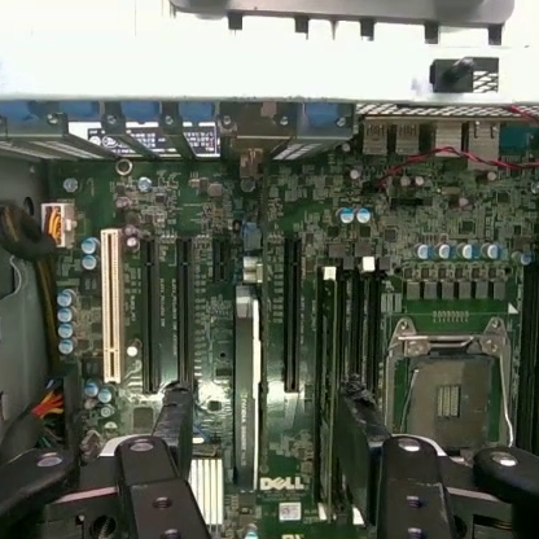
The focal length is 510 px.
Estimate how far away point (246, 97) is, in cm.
14.2
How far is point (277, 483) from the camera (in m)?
0.307
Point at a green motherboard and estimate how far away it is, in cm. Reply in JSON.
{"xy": [312, 276], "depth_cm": 29.7}
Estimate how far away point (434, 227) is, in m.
0.297
